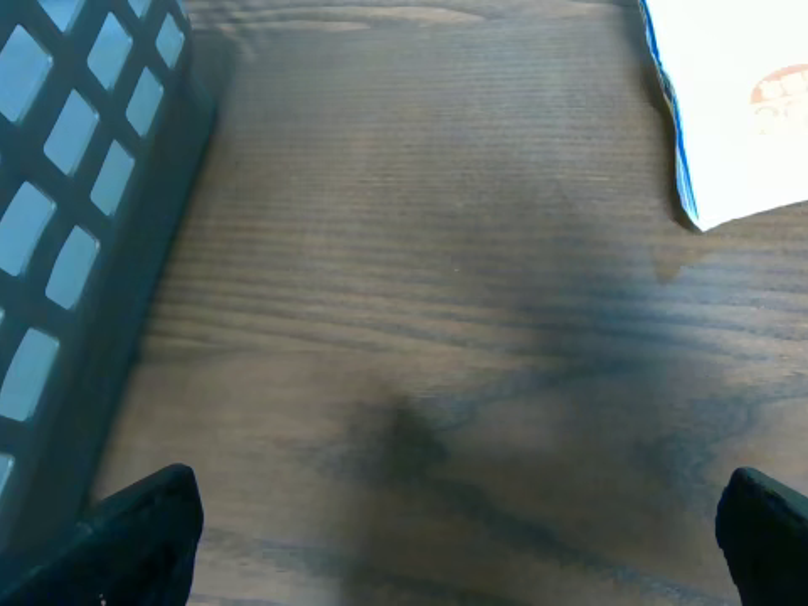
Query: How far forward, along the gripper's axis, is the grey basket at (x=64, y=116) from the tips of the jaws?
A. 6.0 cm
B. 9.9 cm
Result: B.
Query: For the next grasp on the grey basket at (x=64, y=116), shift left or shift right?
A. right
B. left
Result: B.
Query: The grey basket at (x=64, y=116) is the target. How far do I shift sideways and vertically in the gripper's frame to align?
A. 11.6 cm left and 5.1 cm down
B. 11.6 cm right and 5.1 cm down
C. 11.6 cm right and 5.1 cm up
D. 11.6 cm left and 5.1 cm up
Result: D.
